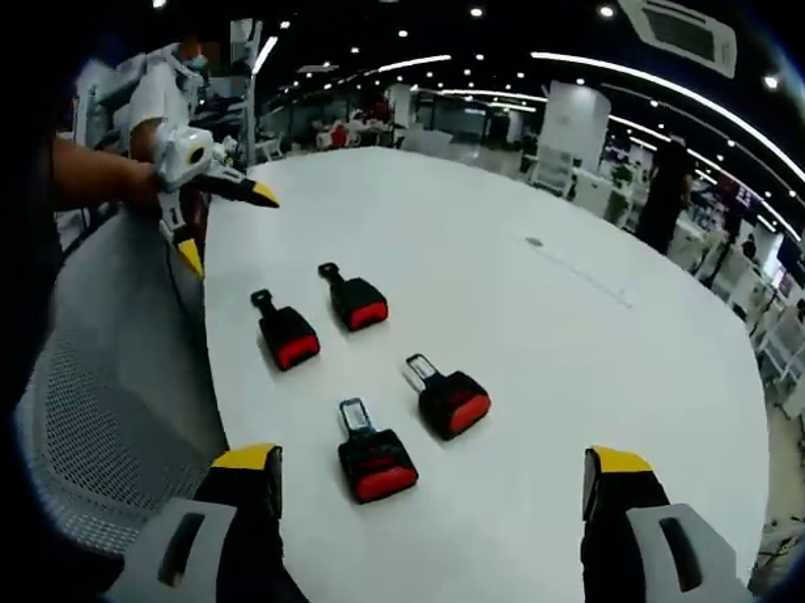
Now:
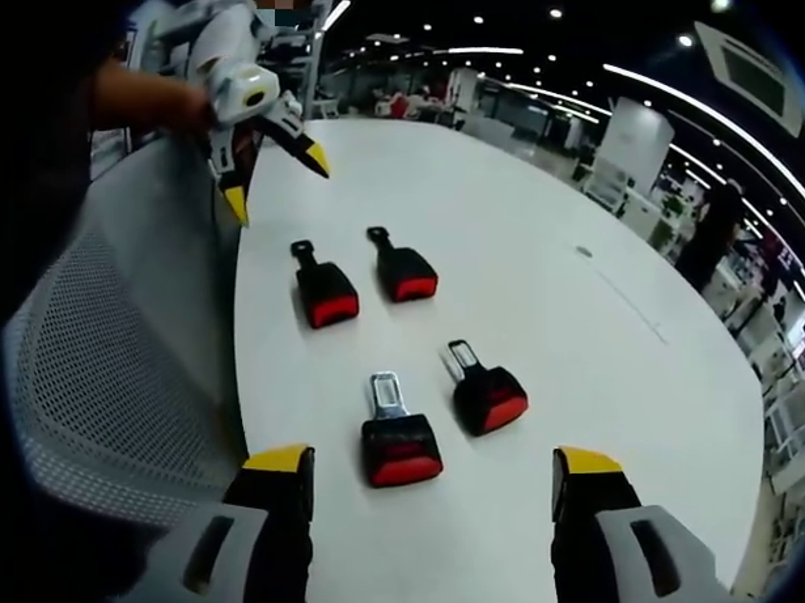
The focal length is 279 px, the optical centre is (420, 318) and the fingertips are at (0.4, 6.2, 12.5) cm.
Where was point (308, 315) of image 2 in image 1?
[275, 360]
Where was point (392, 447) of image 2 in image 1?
[367, 464]
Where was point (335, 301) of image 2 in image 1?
[297, 342]
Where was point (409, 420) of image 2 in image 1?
[378, 436]
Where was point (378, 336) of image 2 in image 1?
[341, 366]
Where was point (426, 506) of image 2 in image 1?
[410, 514]
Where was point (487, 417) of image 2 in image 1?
[452, 421]
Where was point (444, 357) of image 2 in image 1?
[404, 373]
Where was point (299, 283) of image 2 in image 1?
[263, 331]
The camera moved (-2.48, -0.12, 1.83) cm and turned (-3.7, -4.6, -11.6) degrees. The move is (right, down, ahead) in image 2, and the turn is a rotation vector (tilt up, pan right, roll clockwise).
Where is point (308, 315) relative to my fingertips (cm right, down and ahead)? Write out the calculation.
Same point in image 1: (275, 360)
Lens distortion: too large to triangulate
Depth by eye ≈ 25.2 cm
Right of the camera ≈ -10.7 cm
Down from the camera ≈ -0.2 cm
Offset = (right, down, depth) - fingertips = (-10.7, -0.2, 25.2) - (0.4, 6.2, 12.5) = (-11.1, -6.4, 12.7) cm
Is that point where the fingertips would close? no
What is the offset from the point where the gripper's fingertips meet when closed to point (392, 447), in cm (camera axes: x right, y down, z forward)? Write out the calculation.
Same point in image 1: (367, 464)
Lens distortion: too large to triangulate
Depth by eye ≈ 17.2 cm
Right of the camera ≈ -1.9 cm
Down from the camera ≈ 8.7 cm
Offset = (right, down, depth) - fingertips = (-1.9, 8.7, 17.2) - (0.4, 6.2, 12.5) = (-2.3, 2.5, 4.7) cm
Is that point where the fingertips would close? no
